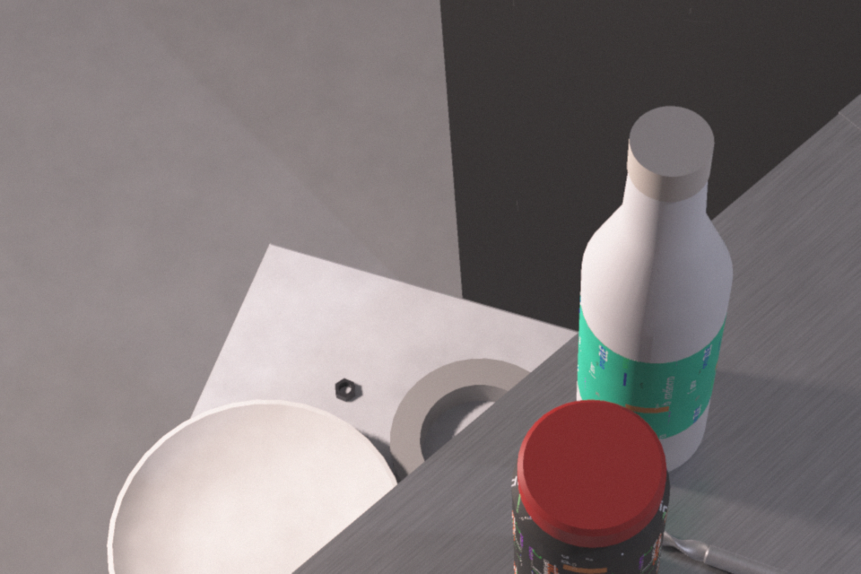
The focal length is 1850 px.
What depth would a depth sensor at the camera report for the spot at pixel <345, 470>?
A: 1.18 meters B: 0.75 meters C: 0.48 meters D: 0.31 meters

A

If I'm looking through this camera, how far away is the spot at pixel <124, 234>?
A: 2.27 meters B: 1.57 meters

A

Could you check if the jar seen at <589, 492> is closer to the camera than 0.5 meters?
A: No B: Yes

A

